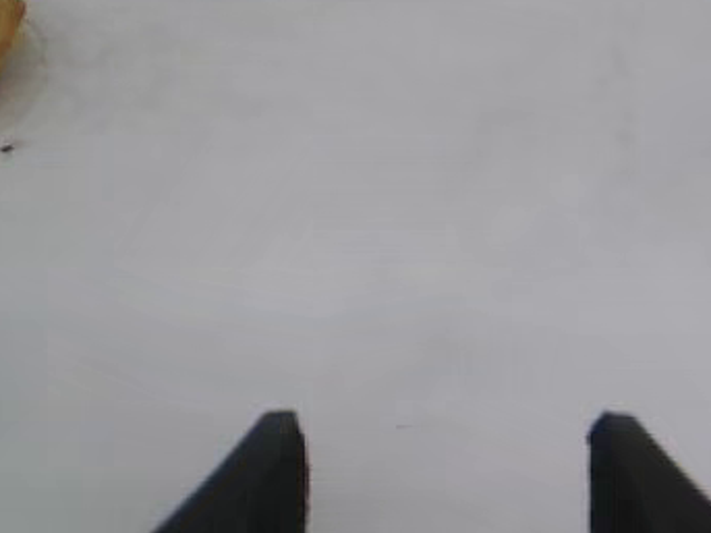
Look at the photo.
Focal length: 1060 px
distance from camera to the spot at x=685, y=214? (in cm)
approx. 42.3 centimeters

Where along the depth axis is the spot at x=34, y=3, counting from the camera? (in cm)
approx. 51.4 centimeters

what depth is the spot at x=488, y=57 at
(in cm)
approx. 48.6 centimeters

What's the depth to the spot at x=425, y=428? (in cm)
approx. 36.7 centimeters

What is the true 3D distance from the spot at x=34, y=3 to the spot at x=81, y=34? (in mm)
approx. 34 millimeters

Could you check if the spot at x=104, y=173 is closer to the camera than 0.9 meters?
yes

